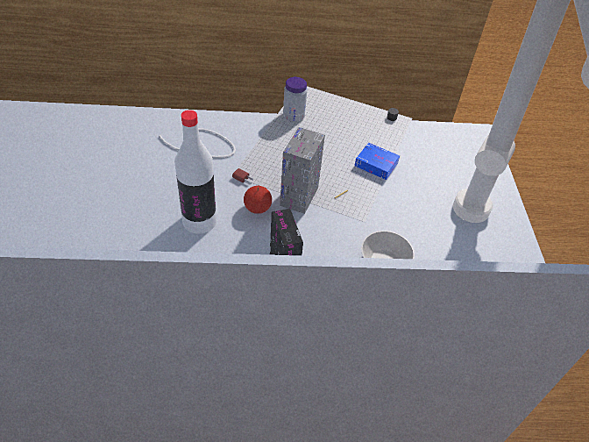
[request] whats closer to the camera the bottle at <195, 179> or the box at <377, 160>
Format: JSON
[reply] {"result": "bottle"}
[request] Next, the distance between the bowl at <386, 245> and the box at <377, 160>. (Unit: feet) Format: JSON
[reply] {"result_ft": 0.9}
[request] What's the depth of point <287, 441> in this frame in feet? Format: JSON
[reply] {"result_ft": 4.8}
[request] Estimate how far the jar at <294, 99> lies from the bottle at <195, 179> in the physical scene. (Unit: feet) Format: JSON
[reply] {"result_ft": 1.5}
[request] Tell me how far into the scene the jar at <294, 99> sits, measured from the camera. (Unit: feet) Format: JSON
[reply] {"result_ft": 4.9}
[request] When you look at this picture and think about how far things are from the camera, which would you say is nearer, point <540, 60> or the bowl at <386, 245>? Format: JSON
[reply] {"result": "point <540, 60>"}
